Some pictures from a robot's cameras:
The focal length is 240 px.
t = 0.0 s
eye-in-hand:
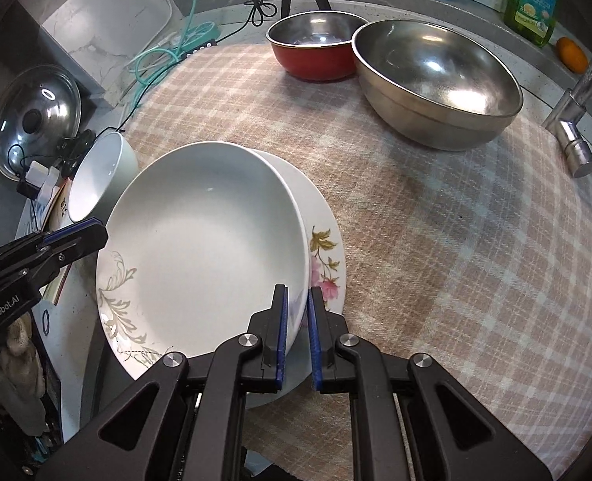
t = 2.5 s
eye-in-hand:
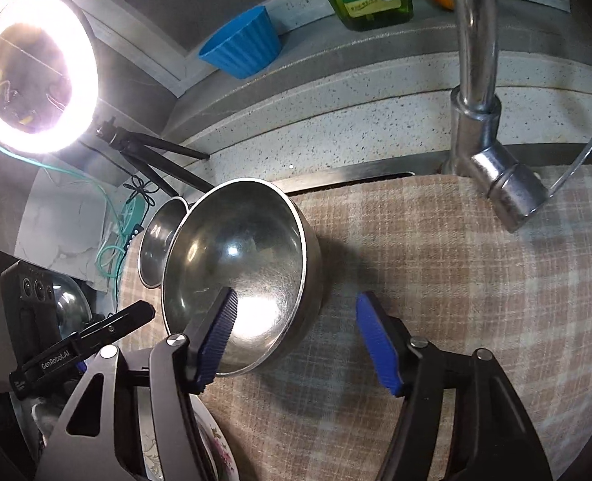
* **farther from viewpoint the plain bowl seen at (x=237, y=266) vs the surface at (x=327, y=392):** The plain bowl seen at (x=237, y=266).
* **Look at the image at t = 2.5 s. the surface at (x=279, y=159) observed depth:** 31.1 centimetres.
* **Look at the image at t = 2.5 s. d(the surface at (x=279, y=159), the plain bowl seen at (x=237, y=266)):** 17.2 centimetres.
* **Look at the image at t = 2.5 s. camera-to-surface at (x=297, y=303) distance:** 12.2 centimetres.
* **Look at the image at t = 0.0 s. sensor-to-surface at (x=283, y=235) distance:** 14.4 centimetres.
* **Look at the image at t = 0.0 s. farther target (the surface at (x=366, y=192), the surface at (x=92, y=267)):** The surface at (x=92, y=267).
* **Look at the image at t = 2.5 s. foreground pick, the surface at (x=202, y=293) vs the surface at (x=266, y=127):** The surface at (x=202, y=293).
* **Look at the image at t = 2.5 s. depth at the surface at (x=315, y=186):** 26.1 centimetres.
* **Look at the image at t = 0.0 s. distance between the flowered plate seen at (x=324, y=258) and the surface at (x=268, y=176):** 6.0 centimetres.
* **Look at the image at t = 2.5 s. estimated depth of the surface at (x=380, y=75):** 22.1 centimetres.
